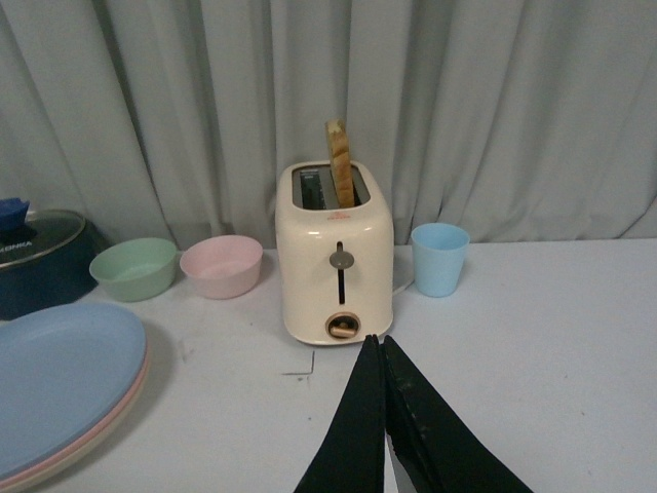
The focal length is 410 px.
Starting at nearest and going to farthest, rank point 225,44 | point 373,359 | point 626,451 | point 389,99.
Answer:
1. point 373,359
2. point 626,451
3. point 225,44
4. point 389,99

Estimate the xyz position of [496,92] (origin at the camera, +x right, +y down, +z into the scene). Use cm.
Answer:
(21.8, -20.7, 53.0)

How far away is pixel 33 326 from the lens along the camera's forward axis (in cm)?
49.7

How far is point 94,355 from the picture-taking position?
0.48 meters

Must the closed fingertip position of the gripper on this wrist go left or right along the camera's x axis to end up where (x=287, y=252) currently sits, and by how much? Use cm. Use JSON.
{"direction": "left", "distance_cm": 5.1}

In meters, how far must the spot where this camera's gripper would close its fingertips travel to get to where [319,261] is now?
0.32

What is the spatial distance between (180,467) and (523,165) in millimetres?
582

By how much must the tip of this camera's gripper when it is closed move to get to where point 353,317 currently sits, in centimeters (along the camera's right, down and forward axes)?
(1.9, 5.0, 34.9)

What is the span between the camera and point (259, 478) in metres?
0.35

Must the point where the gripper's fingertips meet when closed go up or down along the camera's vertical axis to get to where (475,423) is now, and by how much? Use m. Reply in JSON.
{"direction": "down", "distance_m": 0.145}

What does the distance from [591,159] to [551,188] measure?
0.211 ft

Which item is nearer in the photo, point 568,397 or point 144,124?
point 568,397

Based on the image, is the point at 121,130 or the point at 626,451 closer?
the point at 626,451

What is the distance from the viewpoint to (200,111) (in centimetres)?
54.7

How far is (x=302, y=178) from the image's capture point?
550 mm

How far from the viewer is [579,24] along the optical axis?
0.49 meters

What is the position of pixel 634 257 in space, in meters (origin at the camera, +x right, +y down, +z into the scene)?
(0.483, 0.009, 0.639)

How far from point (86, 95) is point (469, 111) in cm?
50.3

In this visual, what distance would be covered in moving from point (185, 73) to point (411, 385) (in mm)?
536

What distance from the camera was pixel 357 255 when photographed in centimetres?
42.2

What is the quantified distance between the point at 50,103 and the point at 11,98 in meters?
0.06

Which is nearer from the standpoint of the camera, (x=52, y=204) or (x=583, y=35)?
(x=583, y=35)

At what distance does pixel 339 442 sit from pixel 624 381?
0.50m

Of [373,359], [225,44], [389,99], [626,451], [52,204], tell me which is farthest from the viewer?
[52,204]

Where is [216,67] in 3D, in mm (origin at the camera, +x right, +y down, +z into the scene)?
(-140, -229, 505)

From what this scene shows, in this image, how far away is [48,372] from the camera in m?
0.46

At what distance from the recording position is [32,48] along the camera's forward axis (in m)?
0.49
